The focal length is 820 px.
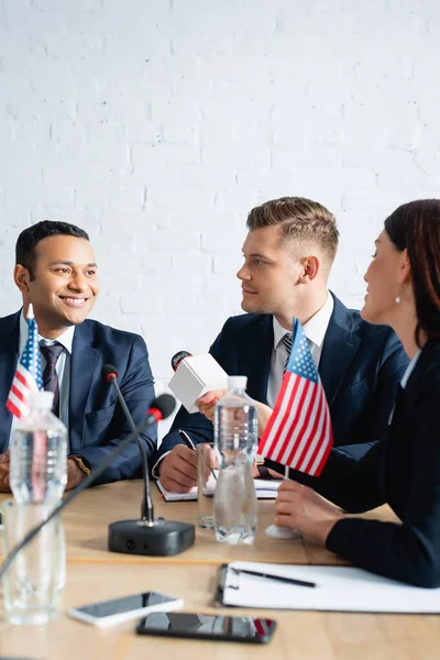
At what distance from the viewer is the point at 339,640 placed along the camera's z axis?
39.8 inches

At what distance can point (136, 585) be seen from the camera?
121cm

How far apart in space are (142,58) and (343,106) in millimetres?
830

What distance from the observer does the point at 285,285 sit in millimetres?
2545

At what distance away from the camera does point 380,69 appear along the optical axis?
3303mm

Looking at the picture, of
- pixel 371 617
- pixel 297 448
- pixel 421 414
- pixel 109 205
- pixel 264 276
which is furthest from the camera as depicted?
pixel 109 205

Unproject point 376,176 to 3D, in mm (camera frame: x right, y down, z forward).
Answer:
(637, -624, 3322)

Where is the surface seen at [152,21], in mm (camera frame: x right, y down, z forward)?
(-269, -1228, 3252)

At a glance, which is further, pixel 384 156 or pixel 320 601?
pixel 384 156

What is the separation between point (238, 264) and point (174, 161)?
1.59 ft

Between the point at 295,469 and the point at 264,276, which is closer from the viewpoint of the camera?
the point at 295,469

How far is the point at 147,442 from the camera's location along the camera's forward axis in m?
2.32

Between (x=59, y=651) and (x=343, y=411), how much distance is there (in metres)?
1.45

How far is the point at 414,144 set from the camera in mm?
3340

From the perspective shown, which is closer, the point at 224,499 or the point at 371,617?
the point at 371,617

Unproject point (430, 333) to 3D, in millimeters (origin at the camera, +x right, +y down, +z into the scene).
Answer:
(378, 7, 1468)

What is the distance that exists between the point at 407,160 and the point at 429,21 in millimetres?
567

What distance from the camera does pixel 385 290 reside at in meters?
1.59

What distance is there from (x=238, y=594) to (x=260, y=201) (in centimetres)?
231

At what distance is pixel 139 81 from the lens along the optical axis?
10.7ft

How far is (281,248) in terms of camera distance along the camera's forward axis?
2584mm

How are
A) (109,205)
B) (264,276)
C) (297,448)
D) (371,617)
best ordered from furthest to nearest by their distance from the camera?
(109,205)
(264,276)
(297,448)
(371,617)

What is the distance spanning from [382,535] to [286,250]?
1.43 m
